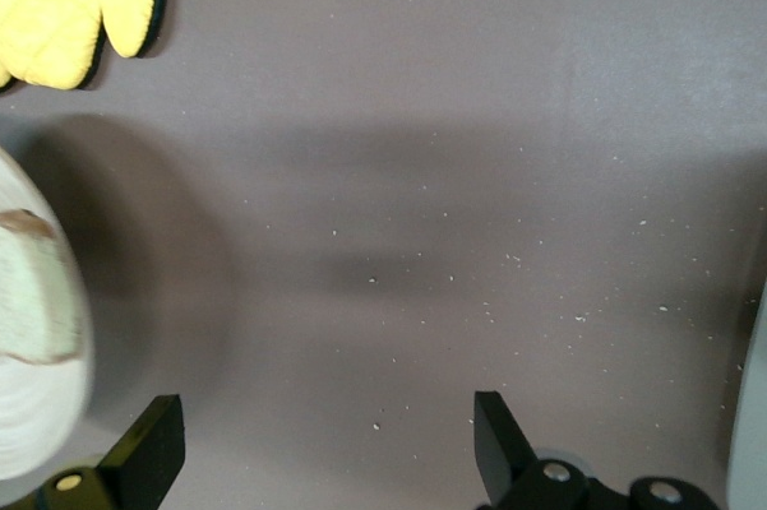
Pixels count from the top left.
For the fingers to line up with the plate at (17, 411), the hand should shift 0.279 m left.
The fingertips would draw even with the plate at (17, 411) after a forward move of 0.240 m.
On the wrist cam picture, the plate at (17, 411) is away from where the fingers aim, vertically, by 0.129 m down.
